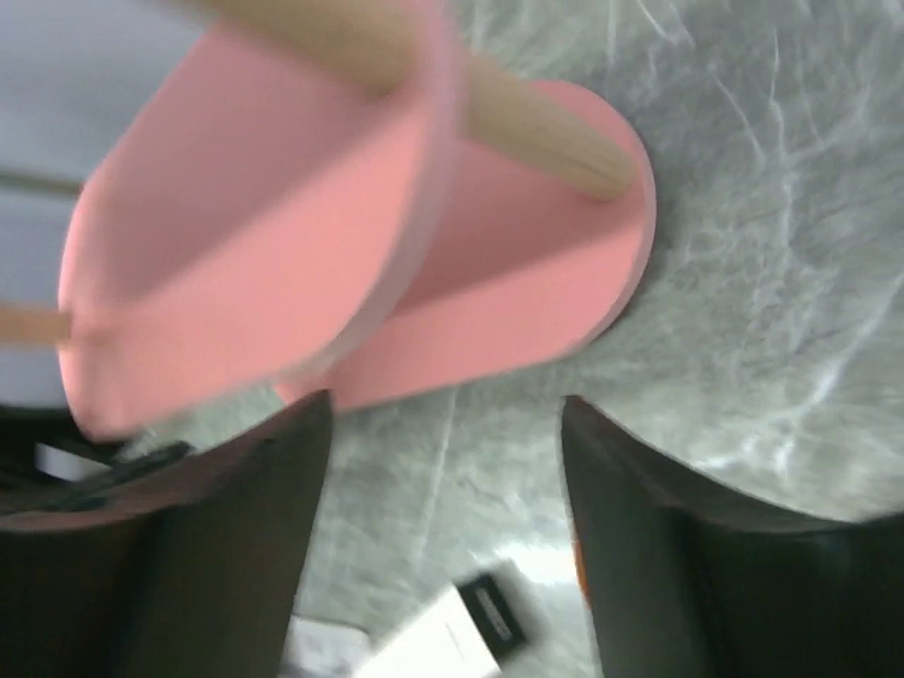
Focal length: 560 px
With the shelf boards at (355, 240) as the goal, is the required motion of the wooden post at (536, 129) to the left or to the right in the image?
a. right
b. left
b
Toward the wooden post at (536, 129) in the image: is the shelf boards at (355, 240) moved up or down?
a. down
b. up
b
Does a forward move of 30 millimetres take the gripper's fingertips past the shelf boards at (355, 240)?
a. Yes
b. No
b
